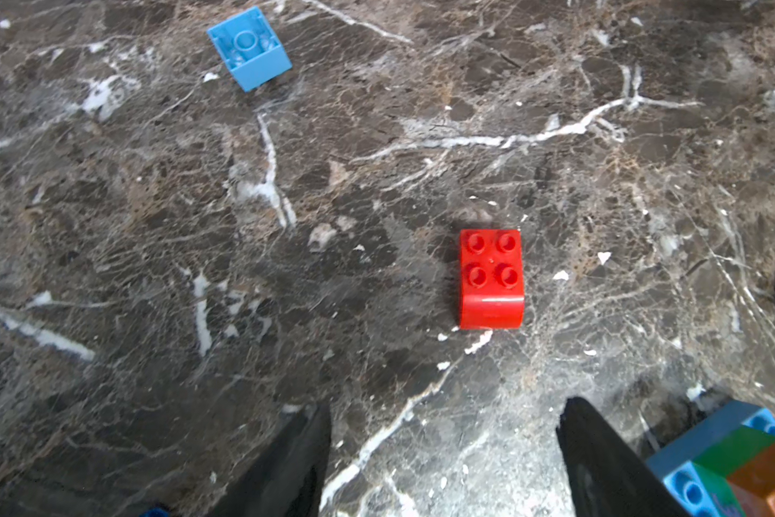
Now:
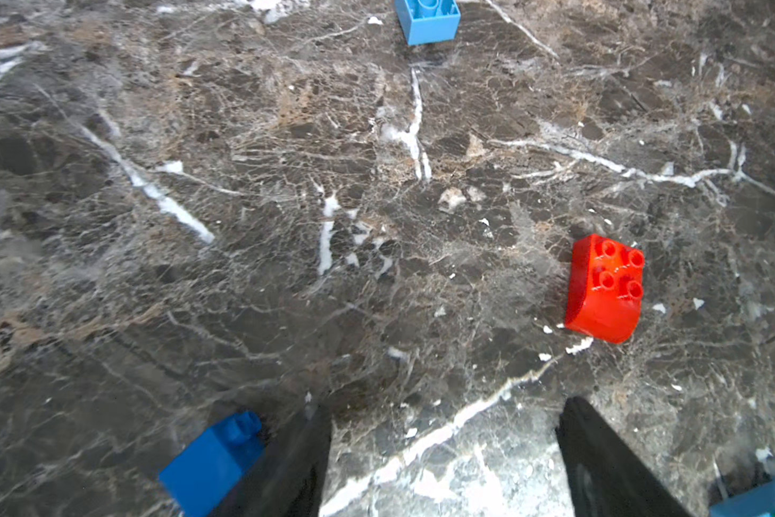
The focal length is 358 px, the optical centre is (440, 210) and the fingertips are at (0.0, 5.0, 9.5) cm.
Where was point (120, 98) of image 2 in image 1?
out of view
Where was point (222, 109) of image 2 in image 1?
[76, 225]
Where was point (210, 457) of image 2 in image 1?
out of view
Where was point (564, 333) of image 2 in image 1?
[461, 335]
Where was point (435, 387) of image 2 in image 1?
[335, 429]
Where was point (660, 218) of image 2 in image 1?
[551, 179]
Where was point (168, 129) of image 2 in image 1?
[29, 263]
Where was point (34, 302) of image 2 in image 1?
out of view
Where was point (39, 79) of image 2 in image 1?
out of view
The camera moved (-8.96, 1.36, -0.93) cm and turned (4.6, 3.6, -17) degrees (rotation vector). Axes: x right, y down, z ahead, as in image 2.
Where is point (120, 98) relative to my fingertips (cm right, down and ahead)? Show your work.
Same point in image 1: out of view, so can't triangulate
Estimated depth ≈ 18.5 cm
Right of the camera ≈ -16.5 cm
Down from the camera ≈ -5.4 cm
Offset = (right, down, depth) − fingertips = (-16.5, -5.4, 18.5) − (0.0, 5.0, 9.5) = (-16.5, -10.4, 9.0) cm
Between the fingers? no
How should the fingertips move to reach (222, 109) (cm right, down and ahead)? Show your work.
Same point in image 1: (76, 225)
Lens distortion: small
Corrected for the turn = (76, 225) rotated by (-4.6, -3.6, 17) degrees = (38, 138)
Shift in x = 38 − 222 = -184 px
Pixels from centre = 38 − 440 = -402 px
Depth = (focal length × move right − pixels from centre × move ahead) / shift = (358 × (-8.96) − (-402) × (-0.93)) / (-184) = (-3207.68 − 373.86) / (-184) = -3581.54 / (-184) = 19.5 cm
Right of the camera ≈ -11.9 cm
Down from the camera ≈ -5.2 cm
Offset = (right, down, depth) − fingertips = (-11.9, -5.2, 19.5) − (0.0, 5.0, 9.5) = (-11.9, -10.2, 10.0) cm
Between the fingers? no
